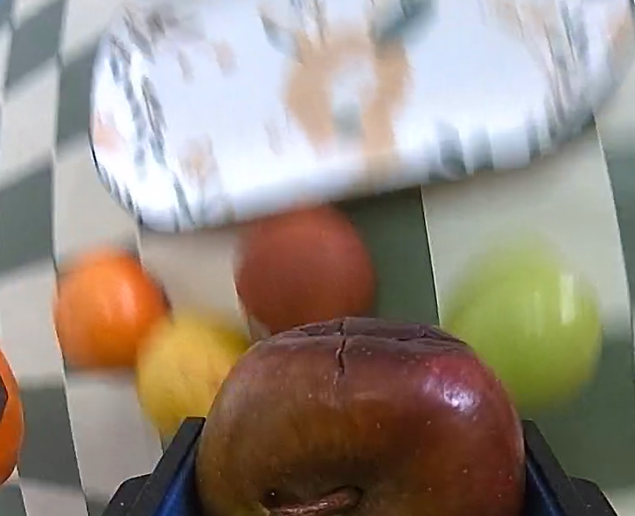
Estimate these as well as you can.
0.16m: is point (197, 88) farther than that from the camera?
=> yes
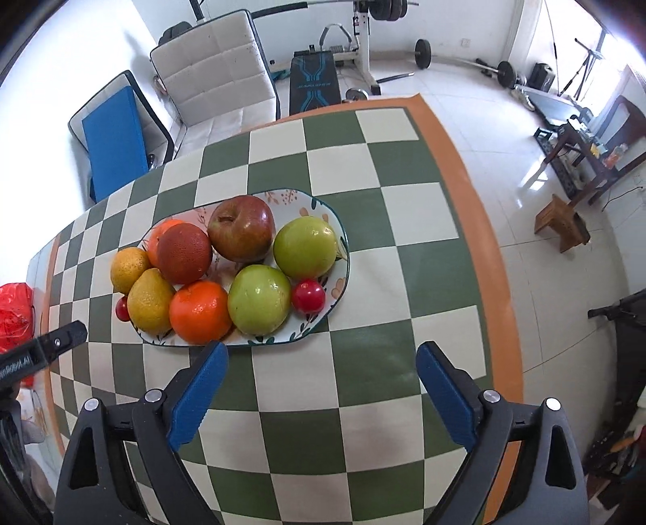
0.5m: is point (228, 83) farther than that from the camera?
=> yes
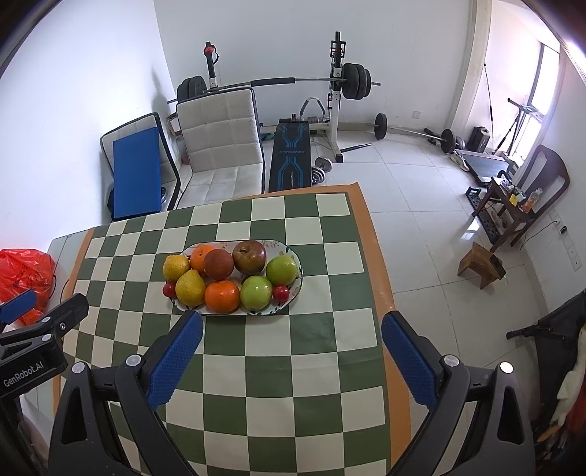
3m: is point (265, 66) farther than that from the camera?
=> no
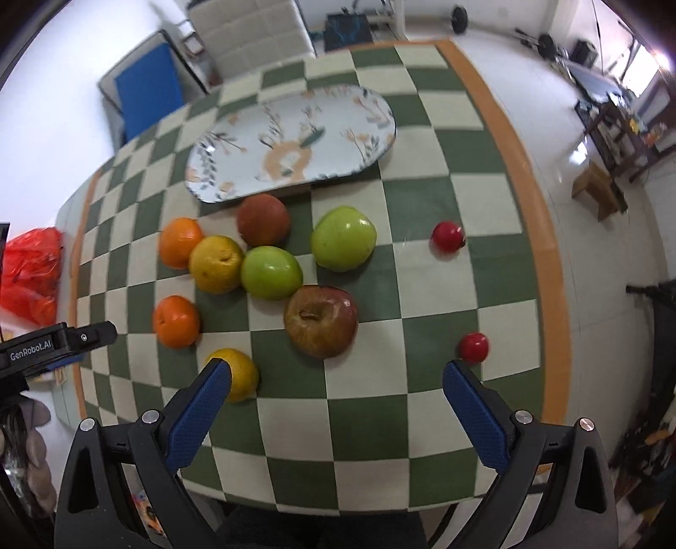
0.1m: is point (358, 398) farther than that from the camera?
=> yes
